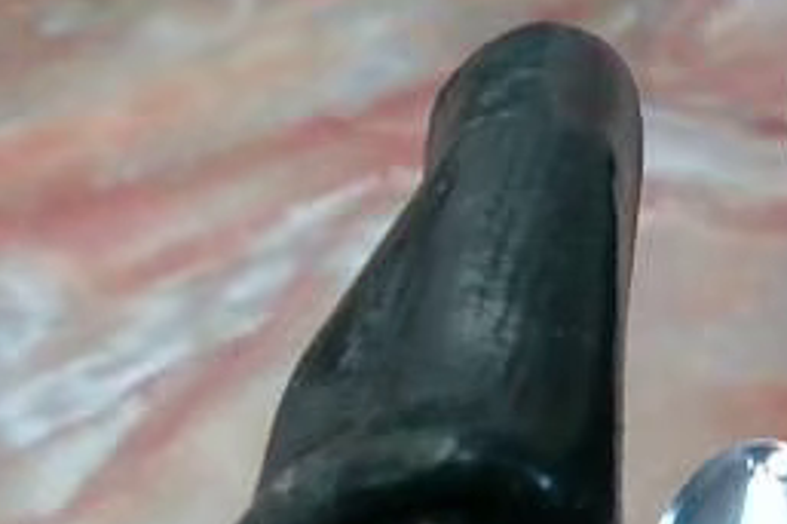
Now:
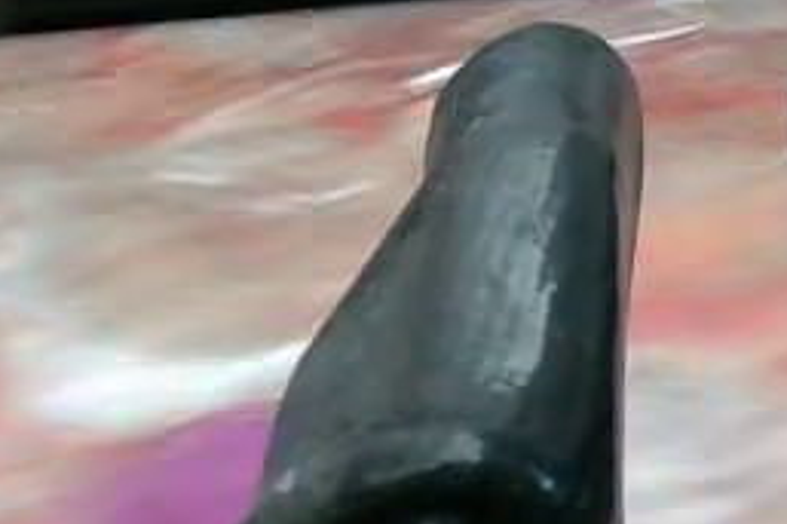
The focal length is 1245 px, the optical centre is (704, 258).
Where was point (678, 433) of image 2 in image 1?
[47, 349]
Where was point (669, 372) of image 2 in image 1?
[80, 270]
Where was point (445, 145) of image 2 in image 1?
on the gripper
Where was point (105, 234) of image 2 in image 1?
out of view
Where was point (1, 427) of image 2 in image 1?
out of view
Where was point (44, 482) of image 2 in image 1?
out of view
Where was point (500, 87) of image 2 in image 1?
on the gripper
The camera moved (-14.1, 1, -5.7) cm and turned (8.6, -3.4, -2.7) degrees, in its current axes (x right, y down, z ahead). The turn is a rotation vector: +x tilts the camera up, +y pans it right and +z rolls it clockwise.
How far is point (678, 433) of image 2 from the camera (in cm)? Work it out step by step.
Match in image 1: (47, 349)
Lens distortion: small
Without the rotation = (47, 349) rotated by (-8.6, 3.4, 2.7) degrees = (119, 505)
Disparity in x = 119 − 678 = -559 px
Pixels from centre = 119 − 704 = -585 px
Depth = (focal length × move right − pixels from centre × move ahead) ÷ disparity = (1245 × (-14.1) − (-585) × (-5.7)) ÷ (-559) = (-17554.5 − 3334.5) ÷ (-559) = -20889 ÷ (-559) = 37.4 cm
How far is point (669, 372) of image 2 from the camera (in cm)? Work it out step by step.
Match in image 1: (80, 270)
Lens distortion: small
Without the rotation = (80, 270) rotated by (-8.6, 3.4, 2.7) degrees = (160, 428)
Disparity in x = 160 − 669 = -509 px
Pixels from centre = 160 − 704 = -544 px
Depth = (focal length × move right − pixels from centre × move ahead) ÷ disparity = (1245 × (-14.1) − (-544) × (-5.7)) ÷ (-509) = (-17554.5 − 3100.8) ÷ (-509) = -20655.3 ÷ (-509) = 40.6 cm
